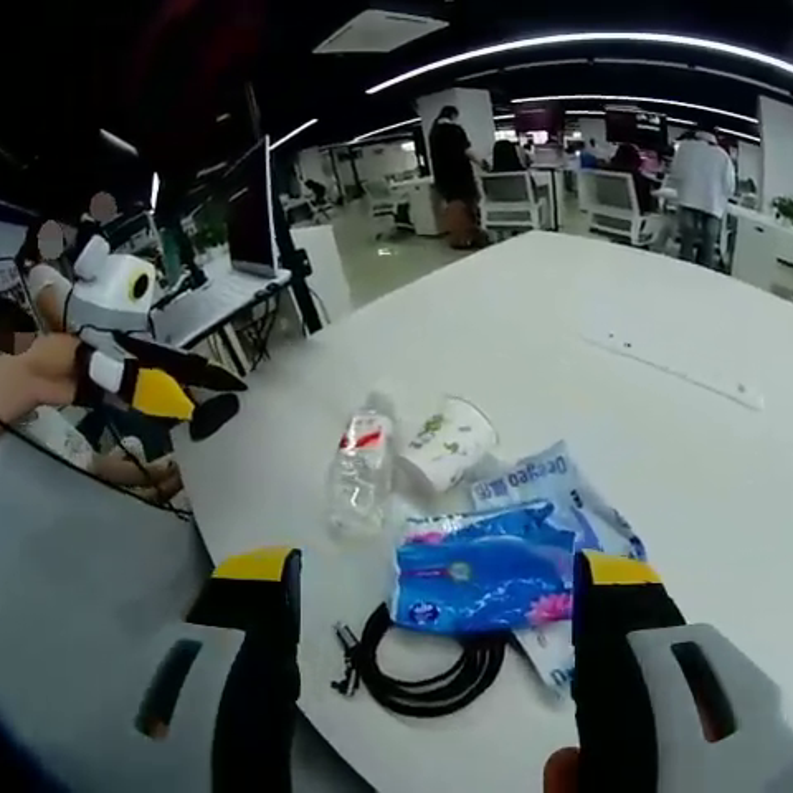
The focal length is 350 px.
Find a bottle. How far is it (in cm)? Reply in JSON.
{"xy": [360, 474], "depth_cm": 30.4}
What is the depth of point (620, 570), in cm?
7.9
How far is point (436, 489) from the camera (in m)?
0.308
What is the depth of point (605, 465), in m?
0.323
